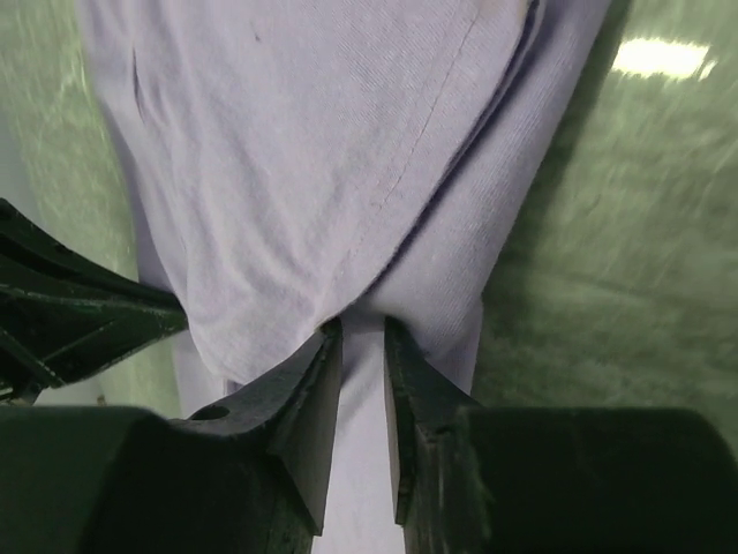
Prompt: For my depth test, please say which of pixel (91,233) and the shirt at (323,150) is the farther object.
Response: Pixel (91,233).

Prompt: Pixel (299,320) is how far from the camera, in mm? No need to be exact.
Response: About 181 millimeters.

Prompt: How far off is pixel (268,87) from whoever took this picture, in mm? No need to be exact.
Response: About 152 millimeters.

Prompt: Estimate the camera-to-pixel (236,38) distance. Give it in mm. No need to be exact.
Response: About 154 millimeters.

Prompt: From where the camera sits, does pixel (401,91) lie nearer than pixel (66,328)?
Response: Yes.

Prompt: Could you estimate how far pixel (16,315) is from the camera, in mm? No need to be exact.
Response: About 239 millimeters.

